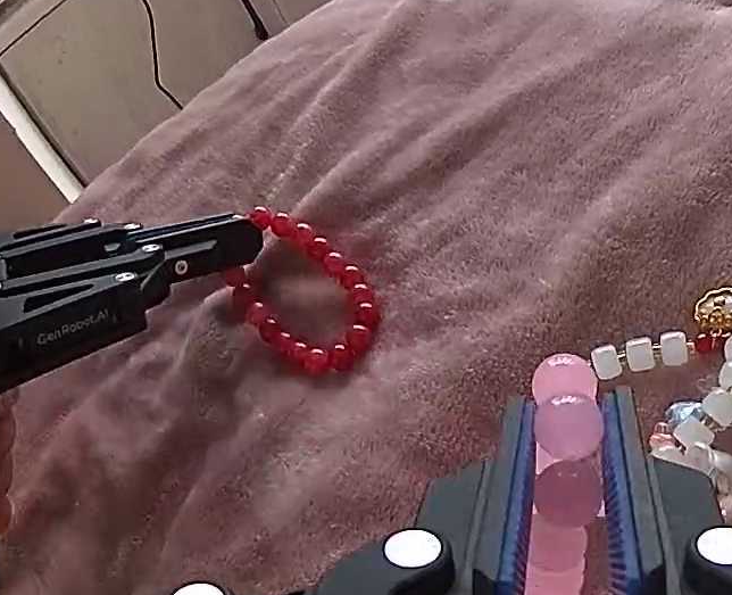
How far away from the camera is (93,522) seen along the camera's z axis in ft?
0.910

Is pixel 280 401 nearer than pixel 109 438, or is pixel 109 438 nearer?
pixel 280 401

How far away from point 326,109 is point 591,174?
160mm

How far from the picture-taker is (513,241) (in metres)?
0.250

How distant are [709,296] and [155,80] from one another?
79.1 cm

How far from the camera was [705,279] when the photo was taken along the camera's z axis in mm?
201

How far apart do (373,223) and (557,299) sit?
97mm

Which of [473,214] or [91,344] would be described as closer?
[91,344]

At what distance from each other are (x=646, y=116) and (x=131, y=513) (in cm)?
26.3

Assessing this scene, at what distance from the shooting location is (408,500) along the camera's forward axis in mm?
213

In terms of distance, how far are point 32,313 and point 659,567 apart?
195 millimetres

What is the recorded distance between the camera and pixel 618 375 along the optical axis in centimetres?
20.1

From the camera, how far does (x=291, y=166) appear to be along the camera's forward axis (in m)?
0.344

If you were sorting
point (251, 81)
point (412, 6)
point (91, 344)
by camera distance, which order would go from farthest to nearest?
point (251, 81), point (412, 6), point (91, 344)

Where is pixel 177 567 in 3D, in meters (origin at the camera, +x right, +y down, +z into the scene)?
(-0.075, 0.098, 0.240)

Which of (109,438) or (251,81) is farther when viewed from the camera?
(251,81)

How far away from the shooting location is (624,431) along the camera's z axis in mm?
99

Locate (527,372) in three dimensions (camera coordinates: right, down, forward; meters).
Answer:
(0.051, 0.024, 0.217)

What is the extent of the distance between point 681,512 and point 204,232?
22.4 centimetres

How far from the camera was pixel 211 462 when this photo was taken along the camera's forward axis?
26.2 cm

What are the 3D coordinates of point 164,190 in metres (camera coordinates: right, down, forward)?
(-0.121, -0.059, 0.398)

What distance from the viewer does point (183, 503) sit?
0.257 metres

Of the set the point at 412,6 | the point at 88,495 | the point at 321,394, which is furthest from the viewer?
the point at 412,6
